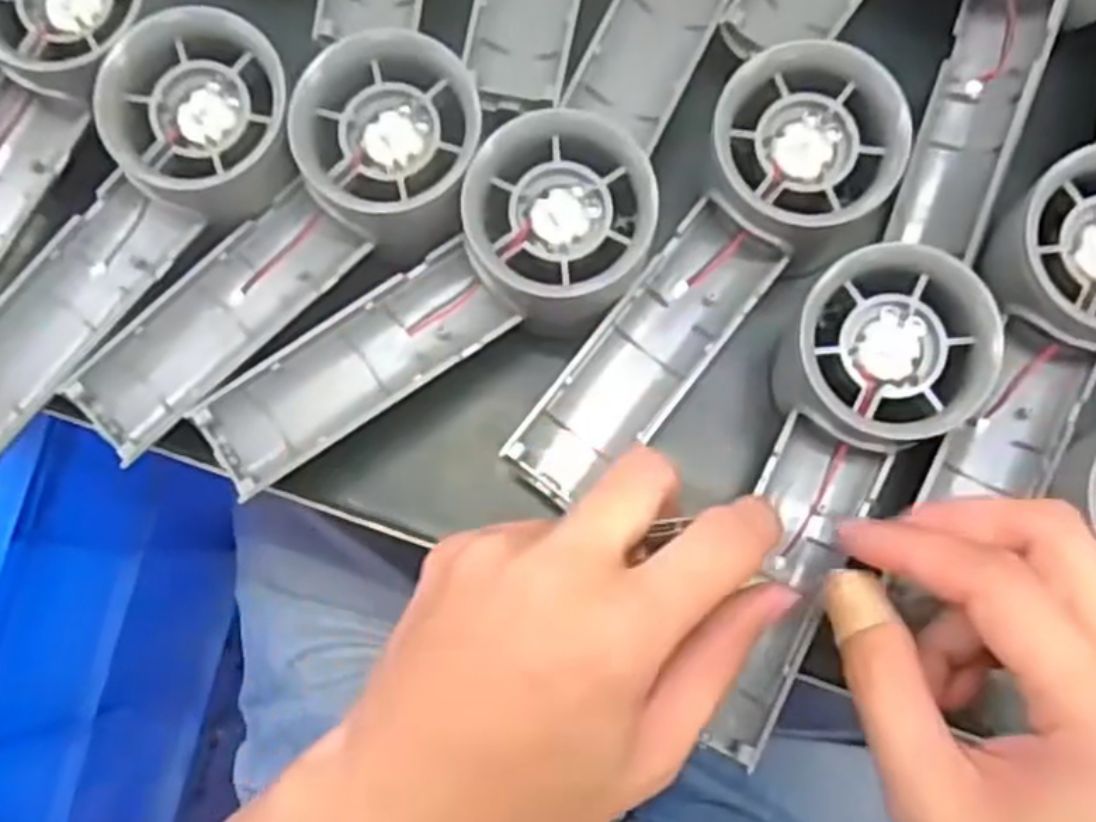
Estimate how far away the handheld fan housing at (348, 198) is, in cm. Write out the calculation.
Opposite edges: (439, 43), (127, 458)
True span ≈ 16.5 cm
Span in the image = √((439 - 127)² + (458 - 43)²) = 519 px
Focal length ≈ 980 px
Depth = focal length · true span / span in the image = 980 · 16.5 / 519 = 31.2 cm
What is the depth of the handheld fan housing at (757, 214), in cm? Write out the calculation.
Opposite edges: (849, 46), (562, 510)
True span ≈ 17.1 cm
Span in the image = √((849 - 562)² + (510 - 46)²) = 546 px
Depth = focal length · true span / span in the image = 980 · 17.1 / 546 = 30.7 cm
